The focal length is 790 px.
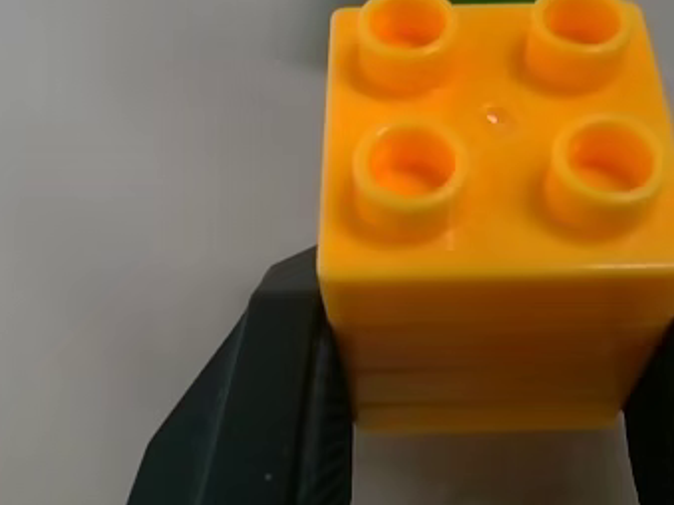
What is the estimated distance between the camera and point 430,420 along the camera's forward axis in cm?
8.6

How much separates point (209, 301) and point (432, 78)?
0.128 feet

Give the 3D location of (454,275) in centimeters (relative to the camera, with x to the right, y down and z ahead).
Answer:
(1.0, 0.2, 6.7)

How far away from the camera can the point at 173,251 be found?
4.10 inches

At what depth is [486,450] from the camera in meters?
0.083

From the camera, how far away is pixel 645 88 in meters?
0.074

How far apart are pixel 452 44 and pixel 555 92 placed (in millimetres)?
11

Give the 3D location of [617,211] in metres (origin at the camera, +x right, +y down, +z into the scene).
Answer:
(0.023, -0.003, 0.064)

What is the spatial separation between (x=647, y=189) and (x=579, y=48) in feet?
0.054

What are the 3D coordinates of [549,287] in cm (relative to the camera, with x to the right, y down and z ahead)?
(1.8, 0.3, 6.7)

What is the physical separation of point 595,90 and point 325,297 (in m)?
0.033

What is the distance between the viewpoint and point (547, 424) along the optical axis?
7.9 centimetres

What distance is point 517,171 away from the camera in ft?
0.234

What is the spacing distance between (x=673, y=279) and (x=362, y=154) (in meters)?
0.029

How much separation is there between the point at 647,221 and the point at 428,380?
1.12 inches

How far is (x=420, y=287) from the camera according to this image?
6.8cm

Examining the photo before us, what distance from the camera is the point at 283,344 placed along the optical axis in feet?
0.232

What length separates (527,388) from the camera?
0.271 feet
